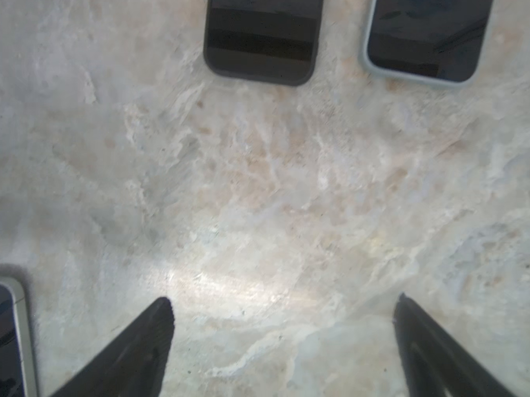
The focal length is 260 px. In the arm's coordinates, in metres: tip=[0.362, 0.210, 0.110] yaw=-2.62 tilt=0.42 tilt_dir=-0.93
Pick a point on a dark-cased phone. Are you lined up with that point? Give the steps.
Dark-cased phone: at (265, 4)
Going straight down, the gripper lands at: (288, 229)
Error right in the picture ≈ -0.014 m
Error up in the picture ≈ 0.141 m
Picture right, in the arm's axes = (cos(yaw), sin(yaw)) = (cos(-2.62), sin(-2.62)) = (-0.867, -0.498)
Picture up, in the arm's axes = (-sin(yaw), cos(yaw)) = (0.498, -0.867)
Move = error right × picture right + error up × picture up = -0.014 × (-0.867, -0.498) + 0.141 × (0.498, -0.867) = (0.082, -0.115) m
New position = tip + move = (0.362, 0.210) + (0.082, -0.115) = (0.444, 0.095) m
Distance to move = √(0.082² + (-0.115)²) = 0.141 m
Lined up (within 0.02 m)? 0.141 ≥ 0.02, so no
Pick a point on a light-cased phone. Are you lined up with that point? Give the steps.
Light-cased phone: at (432, 4)
Going straight down, the gripper lands at: (288, 229)
Error right in the picture ≈ 0.089 m
Error up in the picture ≈ 0.138 m
Picture right, in the arm's axes = (cos(yaw), sin(yaw)) = (cos(-2.62), sin(-2.62)) = (-0.867, -0.498)
Picture up, in the arm's axes = (-sin(yaw), cos(yaw)) = (0.498, -0.867)
Move = error right × picture right + error up × picture up = 0.089 × (-0.867, -0.498) + 0.138 × (0.498, -0.867) = (-0.008, -0.164) m
New position = tip + move = (0.362, 0.210) + (-0.008, -0.164) = (0.354, 0.046) m
Distance to move = √((-0.008)² + (-0.164)²) = 0.164 m
Lined up (within 0.02 m)? 0.164 ≥ 0.02, so no
